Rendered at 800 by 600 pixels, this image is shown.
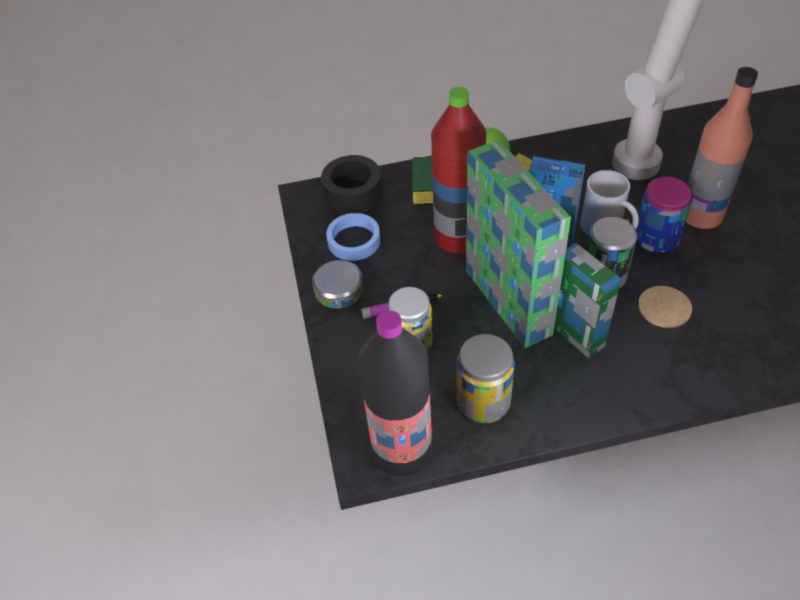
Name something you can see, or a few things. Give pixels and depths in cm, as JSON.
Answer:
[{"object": "mug", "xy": [604, 205], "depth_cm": 138.4}]

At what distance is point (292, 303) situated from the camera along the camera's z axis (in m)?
2.23

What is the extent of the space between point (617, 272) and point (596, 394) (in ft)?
0.70

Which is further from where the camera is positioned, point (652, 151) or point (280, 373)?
point (280, 373)

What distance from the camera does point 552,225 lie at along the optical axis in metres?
1.10

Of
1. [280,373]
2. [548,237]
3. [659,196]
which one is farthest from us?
[280,373]

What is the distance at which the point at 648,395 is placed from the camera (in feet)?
4.06

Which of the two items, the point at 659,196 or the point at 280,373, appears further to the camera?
the point at 280,373

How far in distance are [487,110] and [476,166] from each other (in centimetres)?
158.9

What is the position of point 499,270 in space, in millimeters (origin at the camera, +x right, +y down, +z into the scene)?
(156, -46, 1275)

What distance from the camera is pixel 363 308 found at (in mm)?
1356

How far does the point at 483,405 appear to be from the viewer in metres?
1.18

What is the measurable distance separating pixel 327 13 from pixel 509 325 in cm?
219.7

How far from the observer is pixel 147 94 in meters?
2.88

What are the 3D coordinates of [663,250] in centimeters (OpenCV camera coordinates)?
(45.6, -8.6, 140.8)

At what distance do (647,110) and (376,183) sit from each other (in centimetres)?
49.8

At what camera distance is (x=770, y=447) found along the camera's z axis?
1883mm

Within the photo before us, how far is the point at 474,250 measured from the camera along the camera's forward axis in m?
1.34
